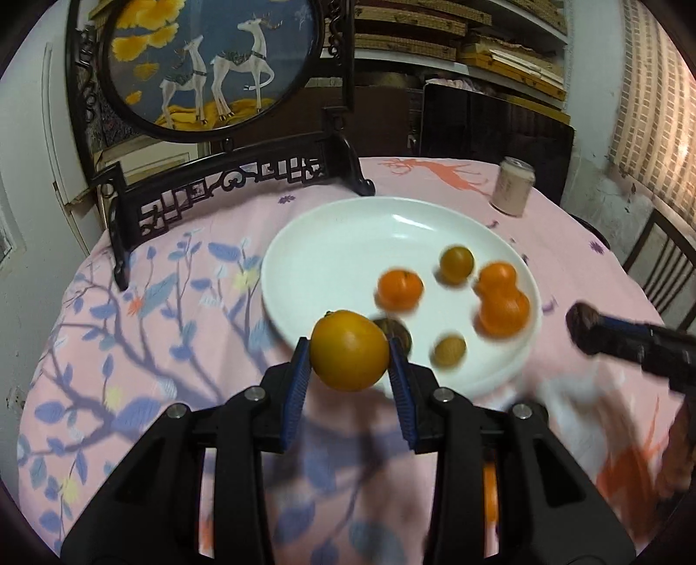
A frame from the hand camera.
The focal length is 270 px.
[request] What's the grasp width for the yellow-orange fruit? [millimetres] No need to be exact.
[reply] 34 mm
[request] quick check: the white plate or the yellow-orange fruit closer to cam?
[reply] The yellow-orange fruit
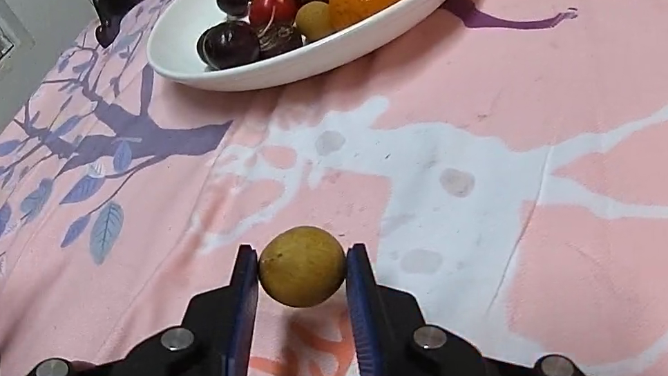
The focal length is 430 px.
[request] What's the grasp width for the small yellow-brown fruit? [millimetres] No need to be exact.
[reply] 26 mm
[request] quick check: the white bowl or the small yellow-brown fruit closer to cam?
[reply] The small yellow-brown fruit
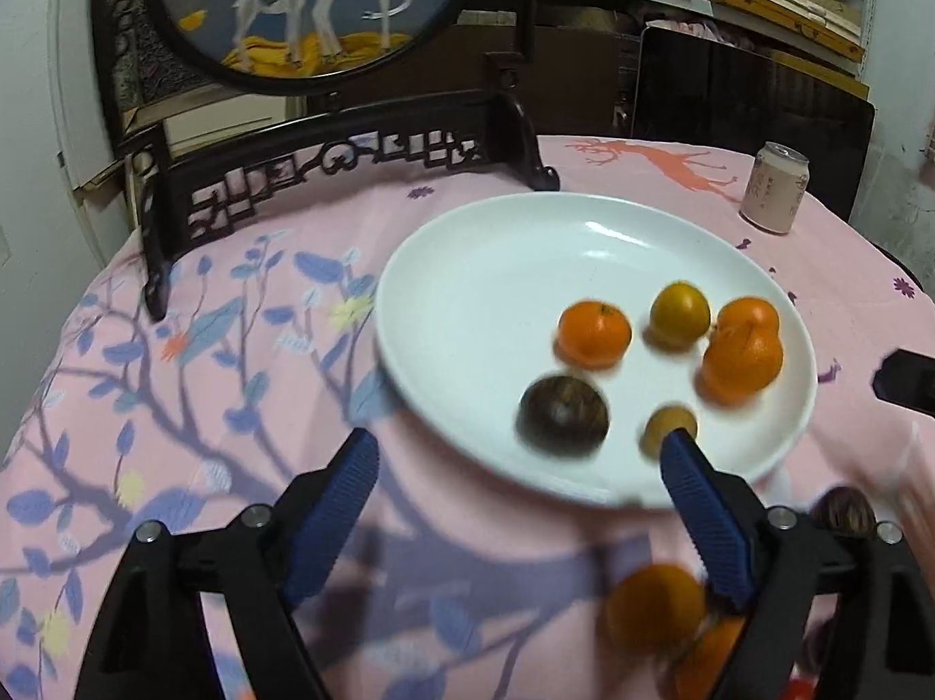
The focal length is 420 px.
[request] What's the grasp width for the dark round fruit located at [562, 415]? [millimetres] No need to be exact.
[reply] 40 mm
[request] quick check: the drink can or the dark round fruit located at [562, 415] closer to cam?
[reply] The dark round fruit
